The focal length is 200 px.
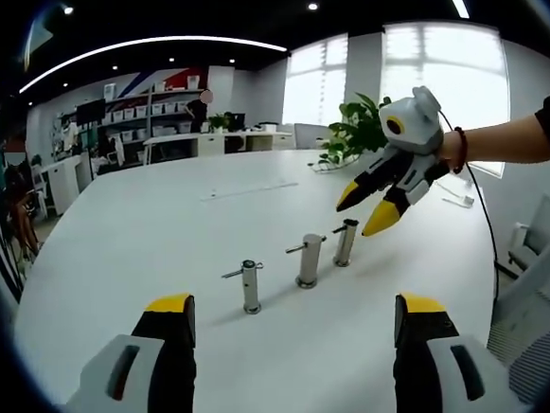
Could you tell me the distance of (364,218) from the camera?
401 millimetres

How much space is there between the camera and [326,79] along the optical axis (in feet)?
10.196

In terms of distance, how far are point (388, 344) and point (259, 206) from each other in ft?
1.159

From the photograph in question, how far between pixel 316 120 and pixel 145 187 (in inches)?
141.23

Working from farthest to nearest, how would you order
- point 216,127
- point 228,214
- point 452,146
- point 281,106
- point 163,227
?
point 281,106
point 216,127
point 228,214
point 163,227
point 452,146

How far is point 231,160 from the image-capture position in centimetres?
89.4

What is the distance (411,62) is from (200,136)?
3131 millimetres

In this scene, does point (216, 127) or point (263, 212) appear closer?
point (263, 212)

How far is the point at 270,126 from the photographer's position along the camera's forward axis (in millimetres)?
3890

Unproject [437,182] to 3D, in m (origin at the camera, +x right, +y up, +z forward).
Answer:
(0.904, 0.141, 0.845)

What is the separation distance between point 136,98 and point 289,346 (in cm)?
567.9

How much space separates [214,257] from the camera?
0.883 ft

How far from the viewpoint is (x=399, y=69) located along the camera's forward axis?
185.4 centimetres

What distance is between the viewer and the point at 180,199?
0.454m

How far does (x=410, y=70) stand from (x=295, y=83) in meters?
2.680

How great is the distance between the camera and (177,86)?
417.9 centimetres

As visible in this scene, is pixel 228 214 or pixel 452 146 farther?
pixel 228 214

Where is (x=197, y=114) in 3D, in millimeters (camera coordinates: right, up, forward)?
(-1803, 2098, 4007)

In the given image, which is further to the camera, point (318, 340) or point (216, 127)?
point (216, 127)

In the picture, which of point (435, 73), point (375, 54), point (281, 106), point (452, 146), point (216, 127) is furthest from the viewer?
point (281, 106)

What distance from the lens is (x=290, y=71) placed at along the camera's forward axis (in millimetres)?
3950

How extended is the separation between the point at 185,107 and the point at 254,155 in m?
4.501

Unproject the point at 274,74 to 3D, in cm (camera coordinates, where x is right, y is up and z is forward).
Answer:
(-8.9, 346.5, 445.7)
